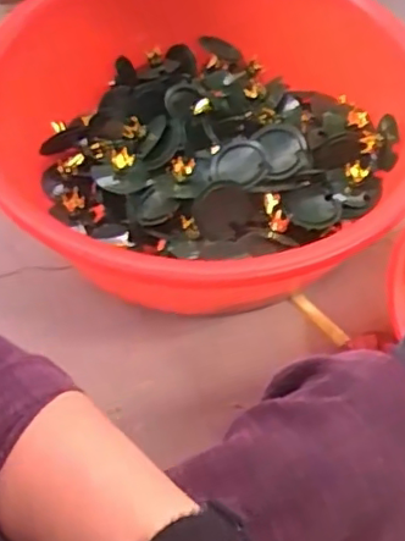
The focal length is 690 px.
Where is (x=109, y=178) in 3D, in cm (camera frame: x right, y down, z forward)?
(-12.6, -12.3, 92.7)

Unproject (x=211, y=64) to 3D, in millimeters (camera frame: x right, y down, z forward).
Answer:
(14, -312, 1032)

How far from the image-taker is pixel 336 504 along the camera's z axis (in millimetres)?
367

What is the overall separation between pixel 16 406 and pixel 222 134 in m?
0.635

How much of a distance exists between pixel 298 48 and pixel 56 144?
1.243ft

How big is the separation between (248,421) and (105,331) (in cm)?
47.1

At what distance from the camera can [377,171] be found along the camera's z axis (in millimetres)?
906

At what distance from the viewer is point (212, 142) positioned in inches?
35.45

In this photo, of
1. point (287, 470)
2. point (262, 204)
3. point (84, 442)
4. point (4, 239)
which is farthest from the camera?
point (4, 239)

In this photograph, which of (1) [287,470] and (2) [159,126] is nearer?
(1) [287,470]

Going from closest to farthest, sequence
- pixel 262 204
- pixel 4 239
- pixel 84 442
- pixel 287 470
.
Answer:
1. pixel 84 442
2. pixel 287 470
3. pixel 262 204
4. pixel 4 239

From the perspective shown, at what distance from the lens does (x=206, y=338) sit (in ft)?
2.753

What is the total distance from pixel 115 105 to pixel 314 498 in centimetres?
71.0

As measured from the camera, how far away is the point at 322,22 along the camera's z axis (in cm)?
95.8

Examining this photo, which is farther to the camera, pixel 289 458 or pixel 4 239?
pixel 4 239

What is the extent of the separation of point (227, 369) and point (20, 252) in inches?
12.47

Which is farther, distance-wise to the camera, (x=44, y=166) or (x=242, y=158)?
(x=44, y=166)

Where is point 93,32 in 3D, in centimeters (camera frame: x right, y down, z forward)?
(-15.8, -34.3, 97.9)

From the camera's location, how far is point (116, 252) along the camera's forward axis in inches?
27.86

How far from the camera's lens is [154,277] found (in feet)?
2.262

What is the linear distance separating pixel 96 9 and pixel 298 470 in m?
0.779

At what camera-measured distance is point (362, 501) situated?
365mm

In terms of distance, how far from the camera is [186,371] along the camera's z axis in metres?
0.830
